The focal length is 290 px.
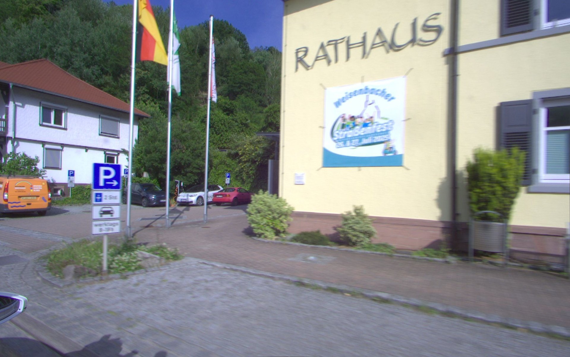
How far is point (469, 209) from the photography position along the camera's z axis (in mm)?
6010

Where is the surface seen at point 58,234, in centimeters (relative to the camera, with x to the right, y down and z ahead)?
(-697, 167, 897)

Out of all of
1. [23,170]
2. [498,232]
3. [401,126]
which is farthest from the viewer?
[23,170]

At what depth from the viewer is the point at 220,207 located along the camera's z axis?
66.5ft

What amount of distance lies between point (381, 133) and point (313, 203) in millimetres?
2420

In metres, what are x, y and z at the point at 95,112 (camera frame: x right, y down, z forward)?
(-15.00, -5.02, 23.26)

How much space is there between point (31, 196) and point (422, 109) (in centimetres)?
1715

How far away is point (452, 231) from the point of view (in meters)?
6.09

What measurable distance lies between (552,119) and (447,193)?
3192 millimetres

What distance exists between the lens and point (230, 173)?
25.8m

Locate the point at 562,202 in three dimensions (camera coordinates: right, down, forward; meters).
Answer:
(5.02, 0.43, 5.27)

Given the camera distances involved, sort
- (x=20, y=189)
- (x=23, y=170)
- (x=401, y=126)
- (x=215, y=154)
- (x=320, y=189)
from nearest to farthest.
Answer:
1. (x=401, y=126)
2. (x=320, y=189)
3. (x=20, y=189)
4. (x=23, y=170)
5. (x=215, y=154)

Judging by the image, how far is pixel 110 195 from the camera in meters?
4.77

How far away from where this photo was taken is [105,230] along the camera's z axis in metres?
4.70

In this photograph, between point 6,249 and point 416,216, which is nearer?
point 416,216

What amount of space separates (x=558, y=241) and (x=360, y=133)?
4.26 m

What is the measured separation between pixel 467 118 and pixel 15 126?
2494cm

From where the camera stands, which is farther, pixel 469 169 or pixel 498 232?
pixel 469 169

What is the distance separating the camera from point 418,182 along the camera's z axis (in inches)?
258

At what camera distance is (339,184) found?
7491 mm

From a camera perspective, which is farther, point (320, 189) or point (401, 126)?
point (320, 189)

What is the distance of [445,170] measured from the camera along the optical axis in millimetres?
6257

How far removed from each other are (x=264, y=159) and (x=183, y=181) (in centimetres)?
697
